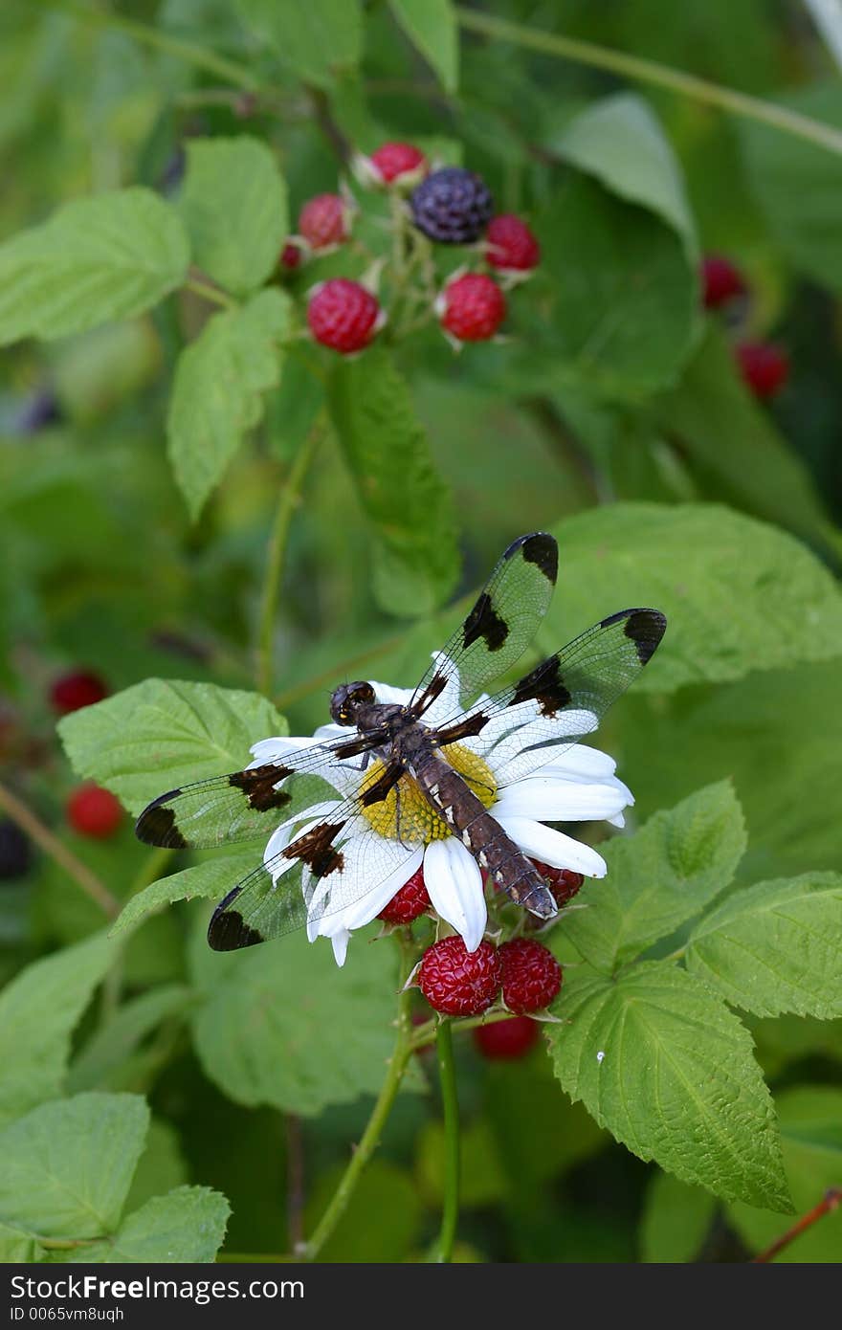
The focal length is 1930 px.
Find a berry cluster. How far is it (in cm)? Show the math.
Location: (408, 256)
Edges: (282, 270), (535, 238)
Span in pixels = sqrt((535 - 282)^2 + (270 - 238)^2) = 255 px
Actual span ≈ 4.6 cm
Distance from the camera = focal length * actual span / span in pixels = 1930 * 4.6 / 255 = 34.8 cm
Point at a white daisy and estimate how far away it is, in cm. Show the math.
Location: (432, 841)
Edges: (275, 873), (614, 764)
Span in pixels = sqrt((614 - 275)^2 + (873 - 764)^2) = 356 px
Actual span ≈ 5.0 cm
Distance from the camera = focal length * actual span / span in pixels = 1930 * 5.0 / 356 = 27.1 cm
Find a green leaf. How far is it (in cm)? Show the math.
Location: (395, 486)
Edges: (361, 355), (427, 610)
Span in pixels = sqrt((427 - 361)^2 + (610 - 355)^2) = 263 px
Actual span ≈ 4.8 cm
Distance from the camera = focal length * actual span / span in pixels = 1930 * 4.8 / 263 = 35.2 cm
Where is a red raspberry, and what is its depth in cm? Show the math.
Location: (459, 976)
Edges: (418, 971), (499, 982)
Span in pixels = sqrt((499 - 418)^2 + (982 - 971)^2) = 82 px
Actual span ≈ 1.1 cm
Distance from the camera = focal length * actual span / span in pixels = 1930 * 1.1 / 82 = 25.9 cm
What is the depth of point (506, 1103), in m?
0.469
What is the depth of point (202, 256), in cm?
36.1
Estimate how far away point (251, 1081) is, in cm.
35.6
